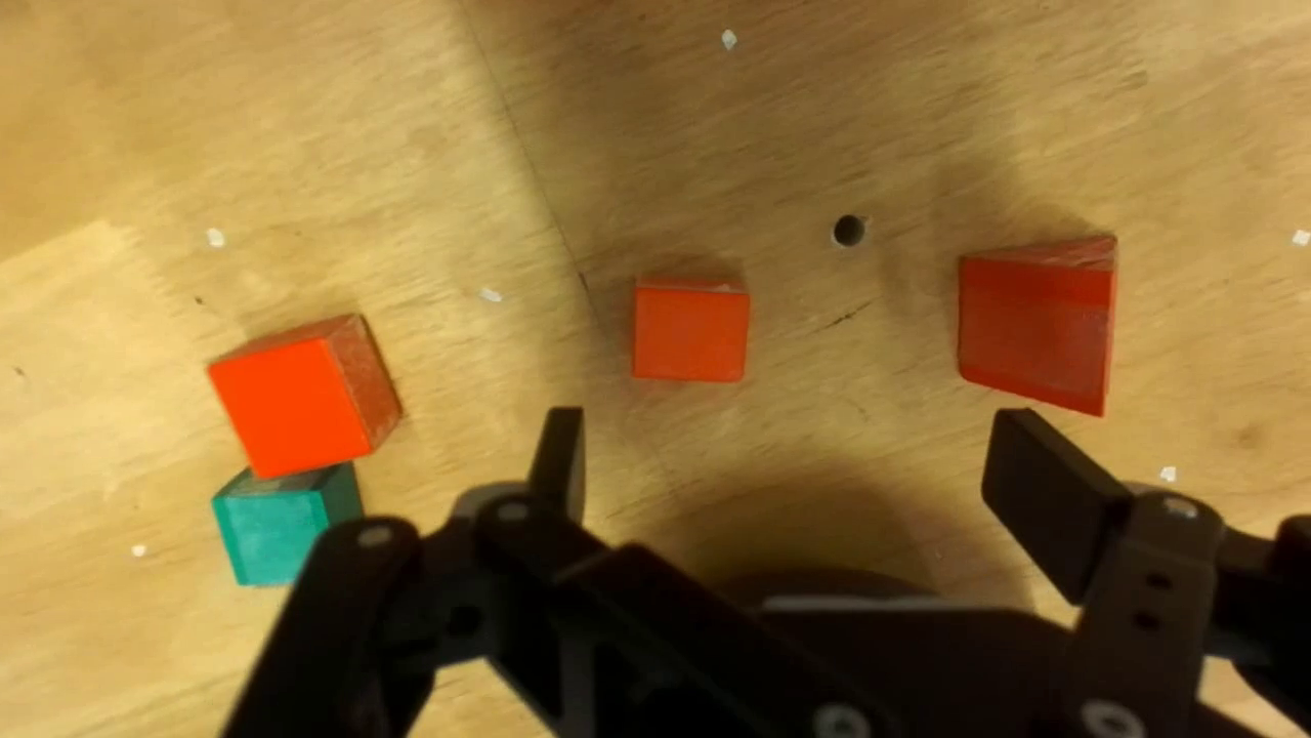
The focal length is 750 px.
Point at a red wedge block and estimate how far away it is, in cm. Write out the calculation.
Pixel: (1040, 323)
Endpoints: (958, 321), (1114, 326)
Span in pixels = √((1114 - 958)² + (326 - 321)²) = 156 px
Actual span ≈ 4.4 cm
Distance from the camera = focal length × actual span / span in pixels = 750 × 4.4 / 156 = 21.2 cm
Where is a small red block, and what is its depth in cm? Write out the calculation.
Pixel: (691, 330)
Endpoints: (631, 323), (748, 328)
Span in pixels = √((748 - 631)² + (328 - 323)²) = 117 px
Actual span ≈ 3.3 cm
Distance from the camera = focal length × actual span / span in pixels = 750 × 3.3 / 117 = 21.2 cm
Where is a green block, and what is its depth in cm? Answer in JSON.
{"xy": [275, 528], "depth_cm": 22.9}
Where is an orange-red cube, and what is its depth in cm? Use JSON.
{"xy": [292, 404], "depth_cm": 21.2}
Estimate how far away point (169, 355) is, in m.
0.24
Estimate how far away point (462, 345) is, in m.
0.23
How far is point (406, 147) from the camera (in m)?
0.21
